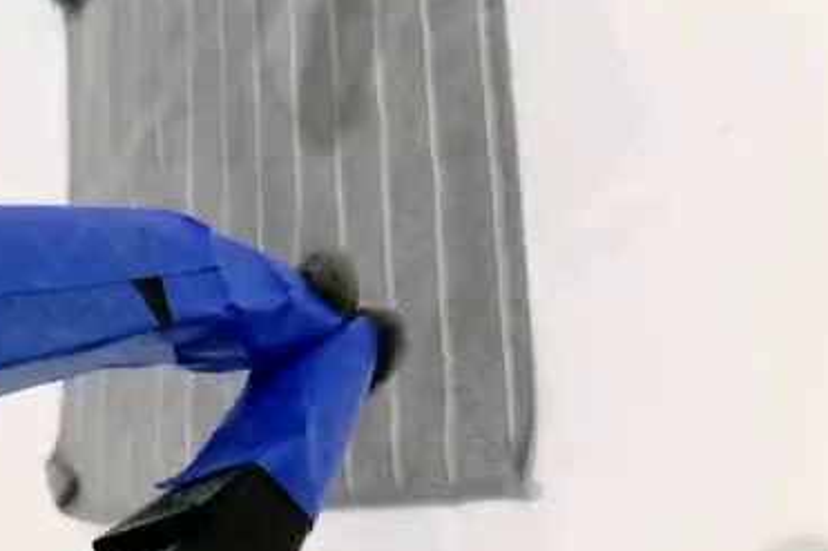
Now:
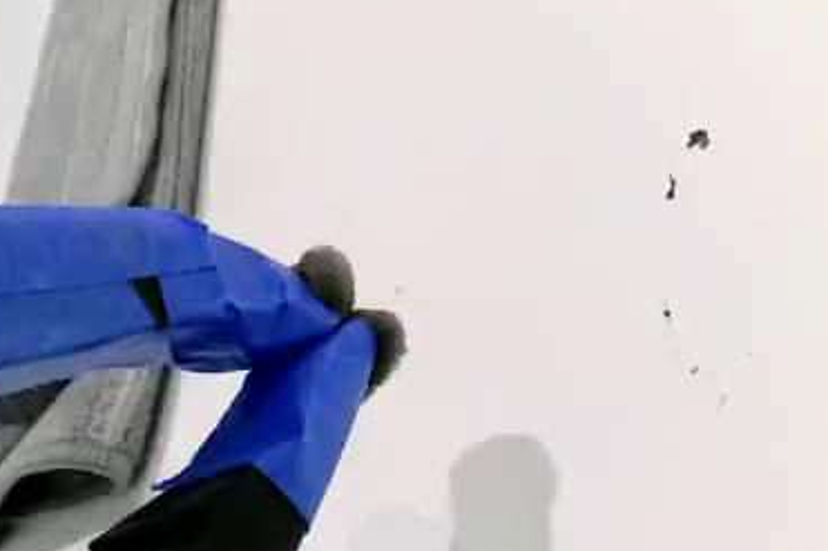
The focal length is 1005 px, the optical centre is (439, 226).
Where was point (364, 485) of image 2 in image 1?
[742, 300]
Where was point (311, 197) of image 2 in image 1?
[624, 76]
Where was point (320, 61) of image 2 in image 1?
out of view
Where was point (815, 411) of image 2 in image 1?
out of view
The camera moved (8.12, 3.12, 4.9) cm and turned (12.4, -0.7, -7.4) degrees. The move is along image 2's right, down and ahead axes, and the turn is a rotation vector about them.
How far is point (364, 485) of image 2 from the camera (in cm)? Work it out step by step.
Same point in image 1: (742, 300)
Lens distortion: small
Without the rotation = (742, 300) rotated by (-12.4, 0.7, 7.4) degrees = (742, 568)
Shift in x = 742 - 364 = 378 px
Pixels from centre = 742 - 439 = 303 px
Depth = (focal length * move right - pixels from centre * move ahead) / shift = (1005 * 8.12 - 303 * 4.9) / 378 = (8160.6 - 1484.7) / 378 = 6675.9 / 378 = 17.7 cm
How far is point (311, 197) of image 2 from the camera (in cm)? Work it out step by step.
Same point in image 1: (624, 76)
Lens distortion: small
Without the rotation = (624, 76) rotated by (-12.4, 0.7, 7.4) degrees = (639, 320)
Shift in x = 639 - 311 = 328 px
Pixels from centre = 639 - 439 = 200 px
Depth = (focal length * move right - pixels from centre * move ahead) / shift = (1005 * 8.12 - 200 * 4.9) / 328 = (8160.6 - 980) / 328 = 7180.6 / 328 = 21.9 cm
